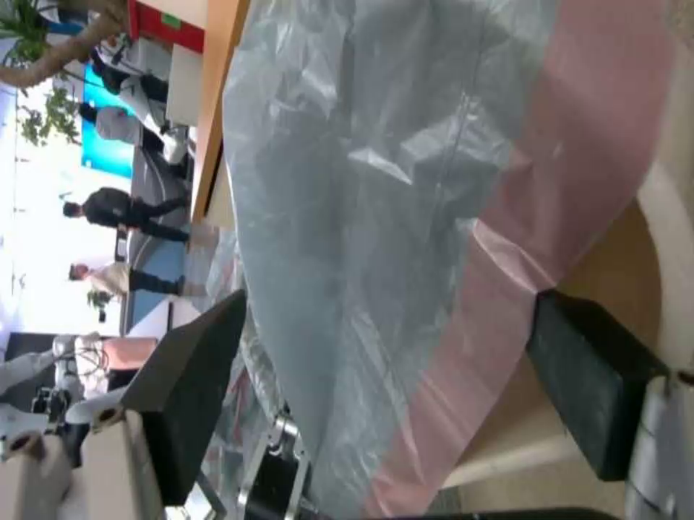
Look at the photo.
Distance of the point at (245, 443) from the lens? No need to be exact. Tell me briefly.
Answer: Maybe 35 in.
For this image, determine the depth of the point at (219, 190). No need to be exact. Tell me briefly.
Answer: Looks like 18 in.
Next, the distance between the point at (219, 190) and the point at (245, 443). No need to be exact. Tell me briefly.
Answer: About 23 in apart.
